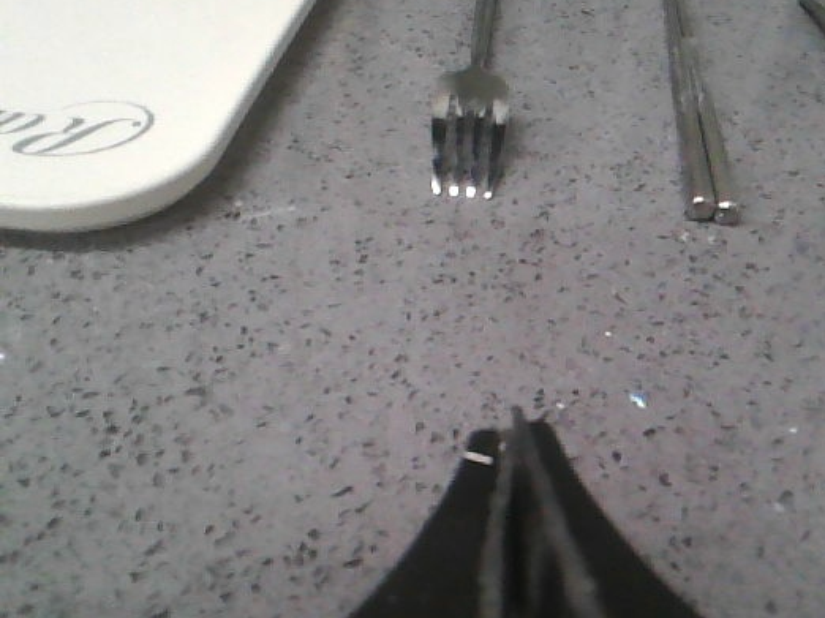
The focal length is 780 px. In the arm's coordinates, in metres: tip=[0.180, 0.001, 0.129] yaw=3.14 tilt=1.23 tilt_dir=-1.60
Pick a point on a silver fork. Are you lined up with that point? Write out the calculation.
Silver fork: pixel (471, 95)
Going straight down, the gripper lands at: (512, 582)
Error right in the image ≈ -0.011 m
Error up in the image ≈ 0.144 m
Image right, in the arm's axes = (cos(yaw), sin(yaw)) = (cos(3.14), sin(3.14)) = (-1.000, 0.002)
Image up, in the arm's axes = (-sin(yaw), cos(yaw)) = (-0.002, -1.000)
Move = error right * image right + error up * image up = -0.011 * (-1.000, 0.002) + 0.144 * (-0.002, -1.000) = (0.011, -0.144) m
Goal = tip + move = (0.180, 0.001) + (0.011, -0.144) = (0.191, -0.143) m
Length of the move = sqrt(0.011^2 + (-0.144)^2) = 0.144 m
Lined up (within 0.02 m)? 0.144 >= 0.02, so no
